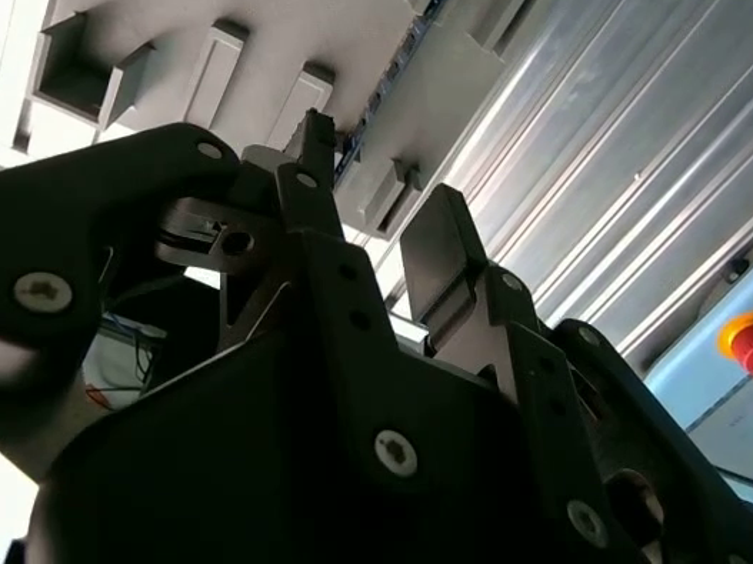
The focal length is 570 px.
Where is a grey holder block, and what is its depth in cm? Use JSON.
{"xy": [97, 93], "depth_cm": 27.7}
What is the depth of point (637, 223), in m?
0.332
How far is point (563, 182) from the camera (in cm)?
31.9
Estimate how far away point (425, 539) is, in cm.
6.4
